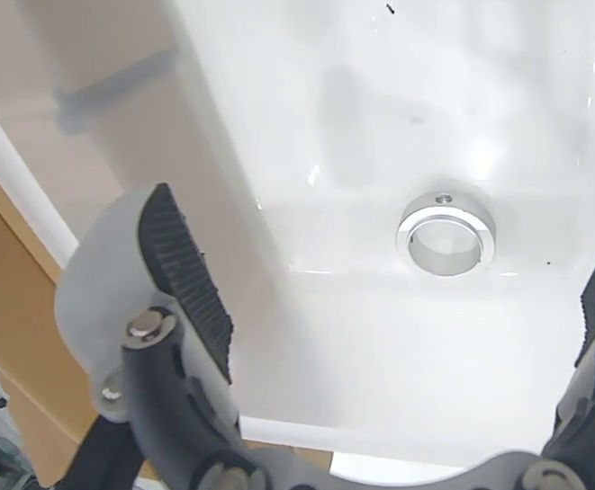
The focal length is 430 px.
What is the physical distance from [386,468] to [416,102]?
33.4cm

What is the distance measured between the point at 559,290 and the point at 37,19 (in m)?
0.253

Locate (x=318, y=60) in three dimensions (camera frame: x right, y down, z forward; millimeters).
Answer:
(8, -79, 182)

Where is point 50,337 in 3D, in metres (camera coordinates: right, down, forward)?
(-0.202, 0.076, 0.404)

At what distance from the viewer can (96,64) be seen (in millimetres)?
167

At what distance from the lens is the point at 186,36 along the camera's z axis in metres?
0.198

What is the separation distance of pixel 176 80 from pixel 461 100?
0.128 m

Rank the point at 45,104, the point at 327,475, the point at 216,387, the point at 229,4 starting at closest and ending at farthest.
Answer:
the point at 327,475 < the point at 216,387 < the point at 45,104 < the point at 229,4

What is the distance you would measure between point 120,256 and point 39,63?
90mm

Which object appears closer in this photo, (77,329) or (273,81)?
(77,329)

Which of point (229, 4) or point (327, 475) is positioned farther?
point (229, 4)

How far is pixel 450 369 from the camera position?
286mm

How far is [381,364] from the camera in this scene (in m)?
0.307

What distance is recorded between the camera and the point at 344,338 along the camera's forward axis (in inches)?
11.84

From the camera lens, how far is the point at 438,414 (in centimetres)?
32.3

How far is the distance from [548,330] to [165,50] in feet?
0.814

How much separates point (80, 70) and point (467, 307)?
21.8 centimetres

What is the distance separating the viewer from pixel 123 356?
0.284 ft

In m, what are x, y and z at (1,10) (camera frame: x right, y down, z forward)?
(-0.089, -0.070, 0.137)

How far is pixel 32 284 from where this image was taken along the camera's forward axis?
0.385 meters

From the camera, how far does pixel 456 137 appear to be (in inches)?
7.11

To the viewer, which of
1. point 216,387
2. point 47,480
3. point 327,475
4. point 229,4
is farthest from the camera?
point 47,480

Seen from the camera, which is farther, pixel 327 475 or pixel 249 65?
pixel 249 65
